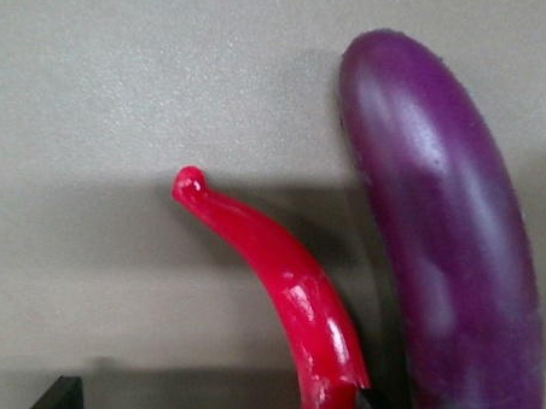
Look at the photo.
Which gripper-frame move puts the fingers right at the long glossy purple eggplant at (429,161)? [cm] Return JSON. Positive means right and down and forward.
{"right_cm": 5.7, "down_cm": -7.9, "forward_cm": -3.6}
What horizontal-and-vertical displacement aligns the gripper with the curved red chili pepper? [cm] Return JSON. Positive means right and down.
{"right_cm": 3.2, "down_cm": -2.7}
